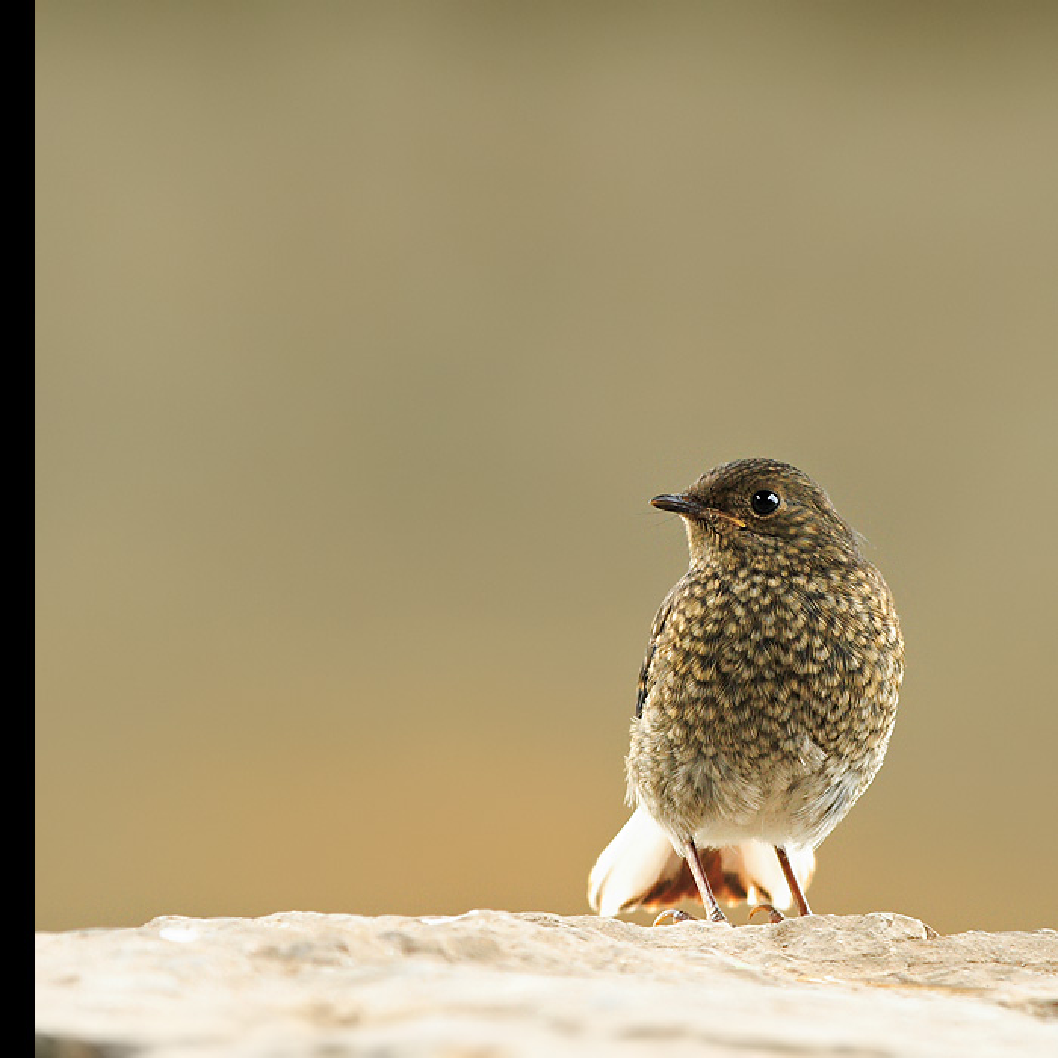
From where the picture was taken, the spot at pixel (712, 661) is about 39.4cm away.
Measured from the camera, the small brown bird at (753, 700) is 39.0cm away.
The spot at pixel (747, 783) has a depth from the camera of 39.2cm.
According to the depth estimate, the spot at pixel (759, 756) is 39.0cm from the camera.
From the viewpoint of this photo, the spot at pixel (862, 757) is 40.1cm away.
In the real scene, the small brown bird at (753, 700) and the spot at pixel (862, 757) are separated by 2.9cm, point to point.
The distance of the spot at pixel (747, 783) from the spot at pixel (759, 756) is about 0.6cm.
